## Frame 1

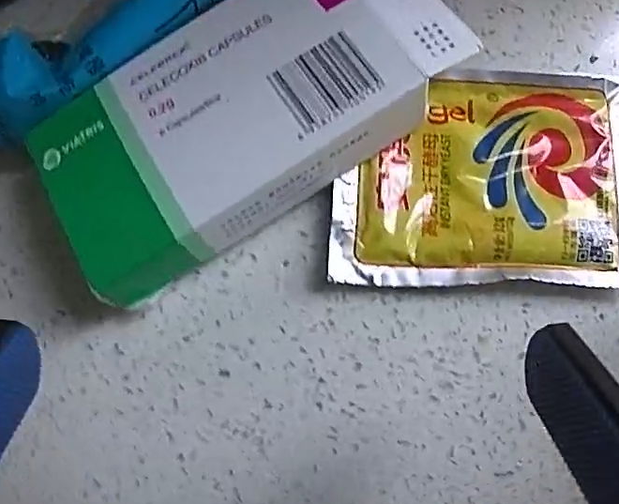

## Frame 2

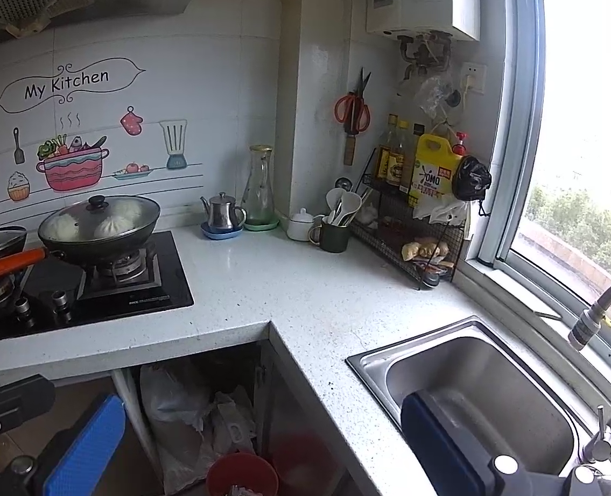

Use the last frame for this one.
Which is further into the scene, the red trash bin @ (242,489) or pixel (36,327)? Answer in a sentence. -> The red trash bin @ (242,489) is deeper.
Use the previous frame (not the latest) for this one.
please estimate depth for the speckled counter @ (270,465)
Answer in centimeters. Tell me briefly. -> Depth: 15.7 cm.
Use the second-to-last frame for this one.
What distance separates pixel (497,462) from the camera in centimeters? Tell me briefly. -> Close to 15.6 cm.
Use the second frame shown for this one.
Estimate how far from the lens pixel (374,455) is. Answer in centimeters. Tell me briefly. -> Close to 38.0 cm.
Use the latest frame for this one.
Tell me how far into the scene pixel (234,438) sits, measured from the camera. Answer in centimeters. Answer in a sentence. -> I'd say 90.1 cm.
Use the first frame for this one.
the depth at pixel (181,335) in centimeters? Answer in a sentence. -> It's roughly 16.3 cm from the lens.
